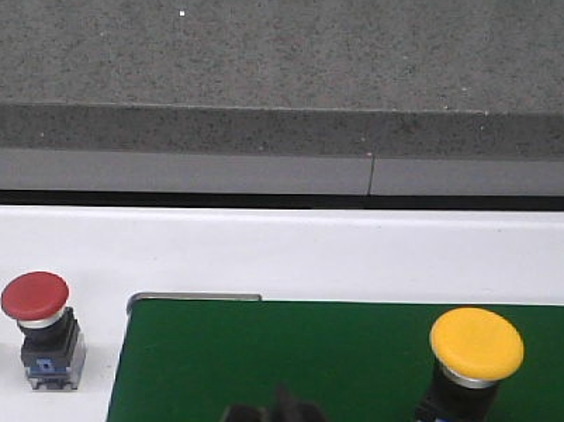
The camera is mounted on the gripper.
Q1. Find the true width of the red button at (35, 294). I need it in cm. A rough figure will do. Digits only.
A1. 4

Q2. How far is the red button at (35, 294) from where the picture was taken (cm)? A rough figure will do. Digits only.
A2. 40

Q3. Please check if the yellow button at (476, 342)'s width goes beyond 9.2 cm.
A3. No.

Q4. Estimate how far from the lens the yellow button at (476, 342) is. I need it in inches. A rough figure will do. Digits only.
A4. 11

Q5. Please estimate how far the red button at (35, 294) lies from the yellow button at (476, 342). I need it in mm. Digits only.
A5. 251

